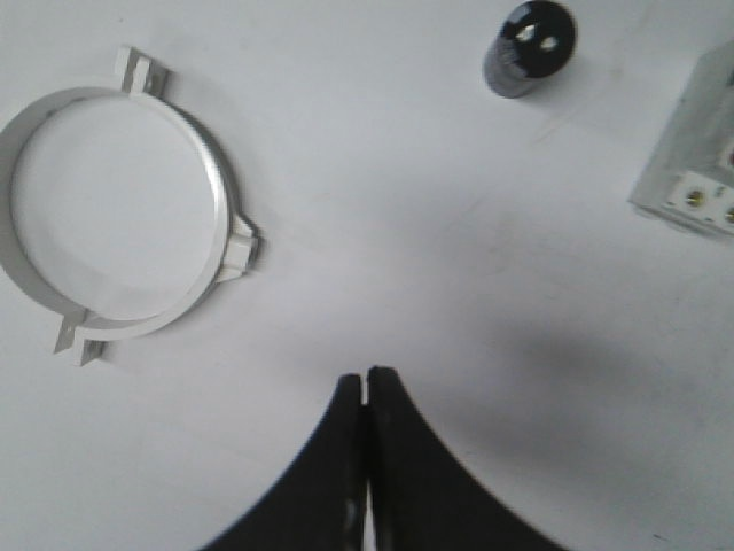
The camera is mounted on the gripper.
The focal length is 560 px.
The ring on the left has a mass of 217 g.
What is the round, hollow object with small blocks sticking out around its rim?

A pale ring with tabs

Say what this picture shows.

A dark gripper is held over a white surface with a few separate parts resting on it.

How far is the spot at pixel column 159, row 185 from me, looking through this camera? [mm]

289

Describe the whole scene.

A pale ring with small tabs lies on the left of a plain white surface, and a short dark cylinder stands near the top. A light block with holes in its face is partly cut off at the right edge. The dark tips of a gripper reach in from the bottom.

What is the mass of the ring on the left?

217 g

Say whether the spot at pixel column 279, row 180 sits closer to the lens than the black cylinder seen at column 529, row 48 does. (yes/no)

No.

